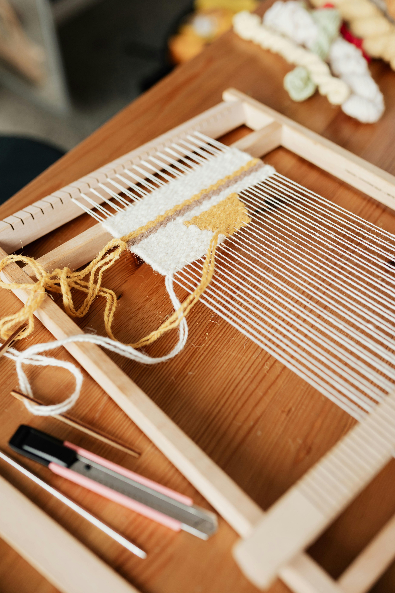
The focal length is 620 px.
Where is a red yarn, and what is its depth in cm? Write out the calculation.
Location: (353, 40)
Opposite edges: (341, 25), (369, 61)
Size in the image = sqrt((369 - 341)**2 + (61 - 25)**2) = 46 px
Actual size ~ 5.1 cm
Depth = focal length * actual size / size in the image = 620 * 5.1 / 46 = 68.7 cm
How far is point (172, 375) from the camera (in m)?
0.475
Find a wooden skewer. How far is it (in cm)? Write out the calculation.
Location: (82, 426)
Opposite edges: (10, 392), (140, 455)
Size in the image = sqrt((140 - 10)**2 + (455 - 392)**2) = 144 px
Actual size ~ 10.3 cm
Depth = focal length * actual size / size in the image = 620 * 10.3 / 144 = 44.3 cm
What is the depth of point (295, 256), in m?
0.532
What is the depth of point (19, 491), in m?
0.429
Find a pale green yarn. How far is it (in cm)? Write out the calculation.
Location: (326, 29)
Opposite edges: (321, 58), (329, 8)
Size in the image = sqrt((329 - 321)**2 + (58 - 8)**2) = 51 px
Actual size ~ 5.4 cm
Depth = focal length * actual size / size in the image = 620 * 5.4 / 51 = 65.6 cm
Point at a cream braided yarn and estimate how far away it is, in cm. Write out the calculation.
Location: (291, 56)
Opposite edges: (235, 14), (348, 95)
Size in the image = sqrt((348 - 235)**2 + (95 - 14)**2) = 139 px
Actual size ~ 15.3 cm
Depth = focal length * actual size / size in the image = 620 * 15.3 / 139 = 68.2 cm
